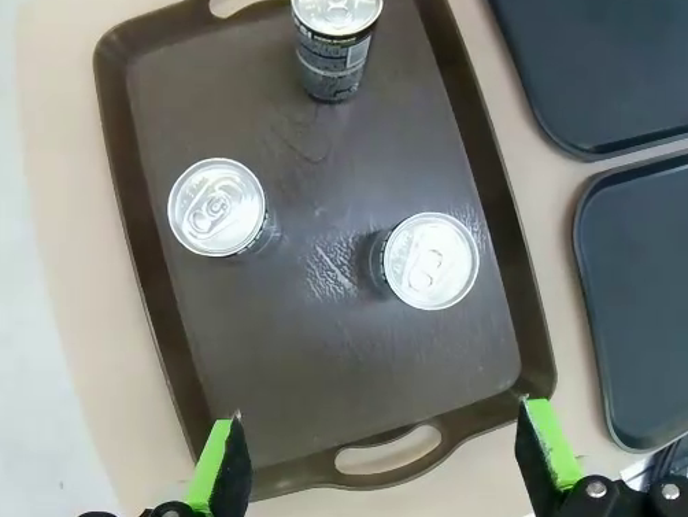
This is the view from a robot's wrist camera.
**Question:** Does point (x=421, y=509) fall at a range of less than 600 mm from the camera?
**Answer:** Yes.

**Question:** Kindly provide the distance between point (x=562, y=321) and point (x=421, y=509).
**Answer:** It comes to 199 mm.

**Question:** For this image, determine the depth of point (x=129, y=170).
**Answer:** 355 mm, roughly.

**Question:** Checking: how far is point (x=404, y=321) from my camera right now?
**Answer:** Approximately 378 mm.

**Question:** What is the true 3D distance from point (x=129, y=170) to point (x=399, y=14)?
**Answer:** 252 mm or so.

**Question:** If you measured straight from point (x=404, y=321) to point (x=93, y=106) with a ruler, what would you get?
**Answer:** They're about 309 mm apart.

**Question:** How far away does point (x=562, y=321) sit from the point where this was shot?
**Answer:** About 391 mm from the camera.

